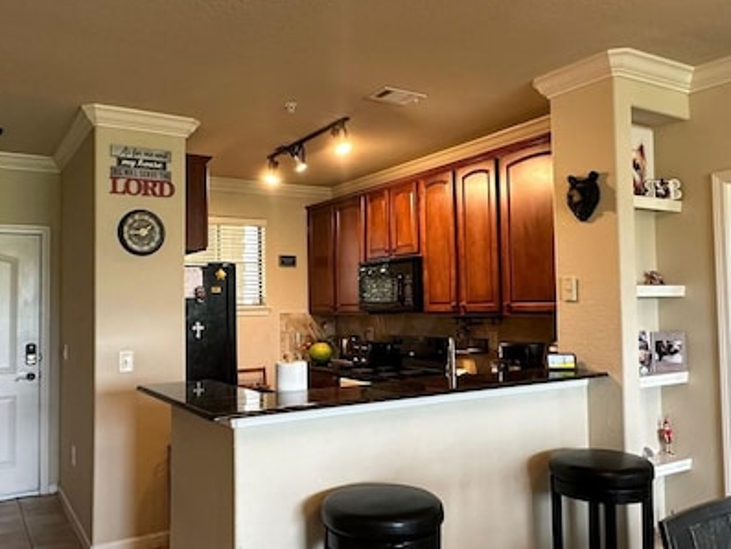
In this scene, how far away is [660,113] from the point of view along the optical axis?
3253 millimetres

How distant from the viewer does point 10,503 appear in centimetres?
454

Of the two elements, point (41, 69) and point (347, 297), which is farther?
point (347, 297)

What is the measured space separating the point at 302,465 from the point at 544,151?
2397mm

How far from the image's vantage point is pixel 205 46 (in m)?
2.82

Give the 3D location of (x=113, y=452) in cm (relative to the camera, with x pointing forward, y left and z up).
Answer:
(371, 146, -102)

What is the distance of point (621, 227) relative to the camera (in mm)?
3059

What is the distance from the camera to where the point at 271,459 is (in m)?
2.29

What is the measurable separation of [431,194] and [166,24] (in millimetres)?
2566

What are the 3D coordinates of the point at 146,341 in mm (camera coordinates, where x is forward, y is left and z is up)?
(3812, 1297, -397)

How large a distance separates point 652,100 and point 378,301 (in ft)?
8.44

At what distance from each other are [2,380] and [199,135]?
2321 mm

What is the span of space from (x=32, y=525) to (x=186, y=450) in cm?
224

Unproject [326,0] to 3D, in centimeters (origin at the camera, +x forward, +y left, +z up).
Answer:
(244, 15, 102)

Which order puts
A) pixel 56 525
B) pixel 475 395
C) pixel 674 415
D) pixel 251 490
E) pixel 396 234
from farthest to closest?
pixel 396 234 > pixel 56 525 > pixel 674 415 > pixel 475 395 > pixel 251 490

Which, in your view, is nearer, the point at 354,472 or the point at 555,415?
the point at 354,472

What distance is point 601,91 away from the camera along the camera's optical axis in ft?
10.3

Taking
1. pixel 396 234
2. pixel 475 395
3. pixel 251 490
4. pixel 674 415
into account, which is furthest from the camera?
pixel 396 234

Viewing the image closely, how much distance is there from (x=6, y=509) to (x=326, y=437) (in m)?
3.24

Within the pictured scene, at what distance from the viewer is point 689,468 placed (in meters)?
3.29

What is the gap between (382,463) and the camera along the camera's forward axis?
8.38ft

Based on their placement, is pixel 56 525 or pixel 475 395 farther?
pixel 56 525

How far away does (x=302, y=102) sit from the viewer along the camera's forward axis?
3.61 metres
